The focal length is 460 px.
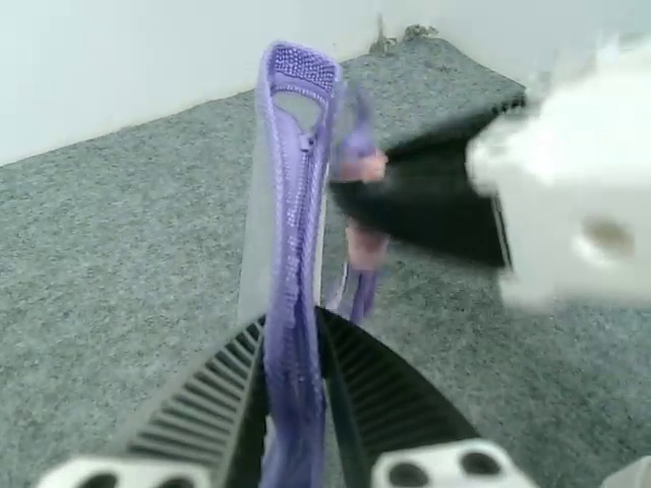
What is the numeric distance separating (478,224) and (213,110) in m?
0.46

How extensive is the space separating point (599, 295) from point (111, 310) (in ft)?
1.02

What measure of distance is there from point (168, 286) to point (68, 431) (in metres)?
0.11

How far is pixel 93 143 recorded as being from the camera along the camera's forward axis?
45.2 centimetres

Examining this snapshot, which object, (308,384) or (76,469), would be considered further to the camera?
(308,384)

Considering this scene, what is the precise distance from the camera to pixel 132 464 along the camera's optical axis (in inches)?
2.97

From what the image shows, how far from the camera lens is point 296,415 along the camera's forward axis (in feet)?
0.38

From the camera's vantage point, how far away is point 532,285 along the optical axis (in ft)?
0.34

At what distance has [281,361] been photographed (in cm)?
11.4

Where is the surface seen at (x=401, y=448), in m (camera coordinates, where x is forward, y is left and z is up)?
(0.083, -0.014, -0.037)

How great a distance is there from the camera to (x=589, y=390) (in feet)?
1.03

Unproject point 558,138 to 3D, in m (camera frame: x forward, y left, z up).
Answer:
(0.091, -0.047, 0.021)

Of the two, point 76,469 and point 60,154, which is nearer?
point 76,469

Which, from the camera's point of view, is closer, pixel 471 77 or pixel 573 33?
pixel 573 33

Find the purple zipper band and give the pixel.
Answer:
[293,202]

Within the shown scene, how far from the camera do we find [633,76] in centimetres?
8.9

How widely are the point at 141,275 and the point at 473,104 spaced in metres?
0.44

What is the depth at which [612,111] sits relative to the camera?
8.8 cm
